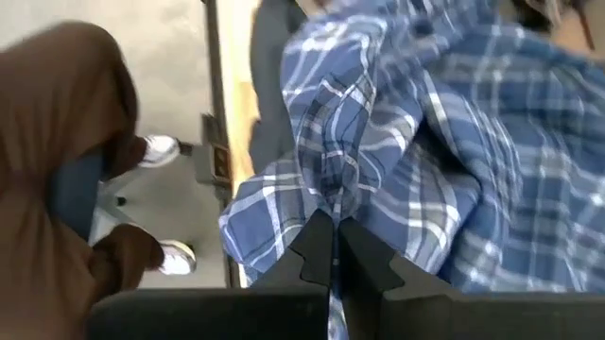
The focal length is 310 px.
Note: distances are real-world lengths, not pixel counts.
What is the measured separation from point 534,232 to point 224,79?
0.384 meters

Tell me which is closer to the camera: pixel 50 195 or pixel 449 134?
pixel 449 134

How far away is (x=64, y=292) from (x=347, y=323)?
77.2 cm

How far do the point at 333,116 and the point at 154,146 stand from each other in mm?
1039

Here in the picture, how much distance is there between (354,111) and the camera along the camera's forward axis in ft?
0.392

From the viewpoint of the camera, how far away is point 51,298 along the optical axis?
607 millimetres

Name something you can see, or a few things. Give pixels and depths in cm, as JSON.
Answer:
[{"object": "plaid shirt", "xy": [330, 204], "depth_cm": 10.8}]

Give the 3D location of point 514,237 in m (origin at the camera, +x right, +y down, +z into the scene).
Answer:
(0.150, 0.047, 0.216)

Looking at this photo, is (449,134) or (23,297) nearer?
(449,134)

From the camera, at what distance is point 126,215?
3.746 ft

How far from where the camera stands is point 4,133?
605 millimetres

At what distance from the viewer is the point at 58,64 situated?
0.654 meters

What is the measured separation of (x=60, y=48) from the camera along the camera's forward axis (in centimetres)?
66.7

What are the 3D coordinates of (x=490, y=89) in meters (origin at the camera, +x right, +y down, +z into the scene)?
(0.154, -0.068, 0.250)

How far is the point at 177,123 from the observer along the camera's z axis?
123.9 cm

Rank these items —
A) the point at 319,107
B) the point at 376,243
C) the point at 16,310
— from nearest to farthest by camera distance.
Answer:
the point at 376,243 < the point at 319,107 < the point at 16,310

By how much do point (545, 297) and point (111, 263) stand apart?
928 mm

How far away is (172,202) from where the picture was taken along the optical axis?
1153 millimetres
